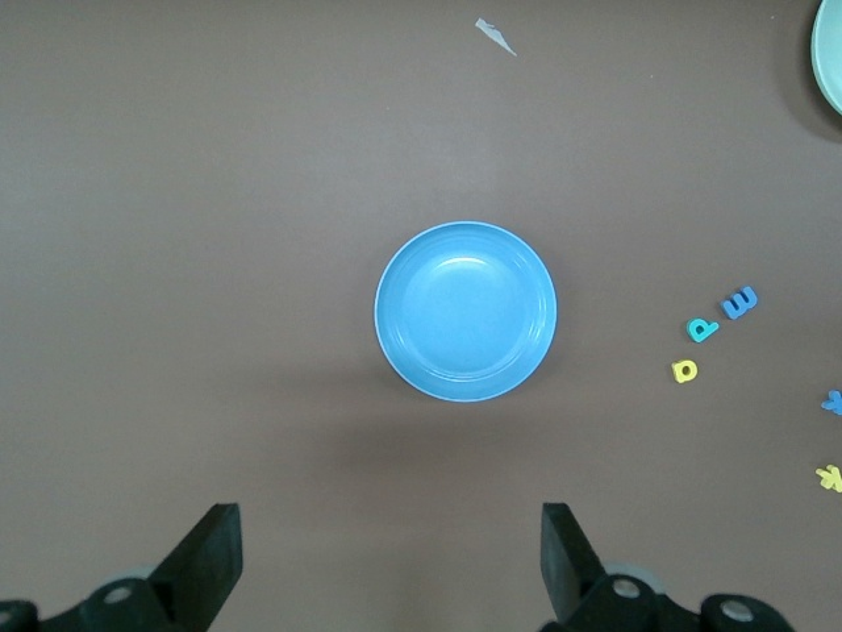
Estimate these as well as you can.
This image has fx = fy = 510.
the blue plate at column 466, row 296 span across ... 19.5 centimetres
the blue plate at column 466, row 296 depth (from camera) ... 56.8 centimetres
